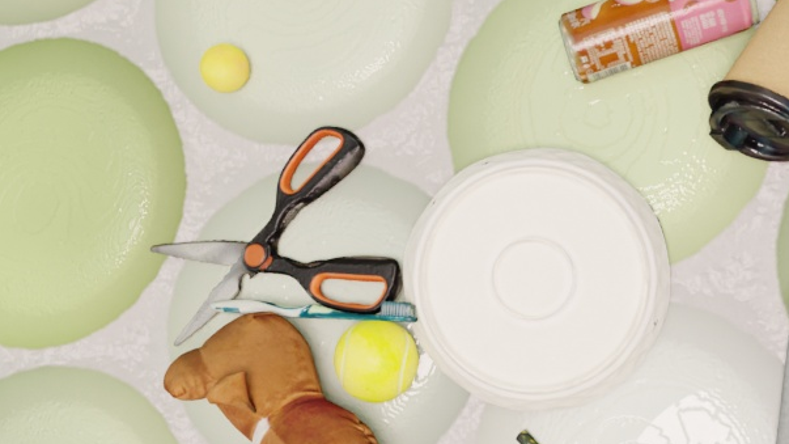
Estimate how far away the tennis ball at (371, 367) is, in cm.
92.8
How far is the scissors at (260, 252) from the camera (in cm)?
98.0
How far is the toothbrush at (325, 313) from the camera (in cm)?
93.2
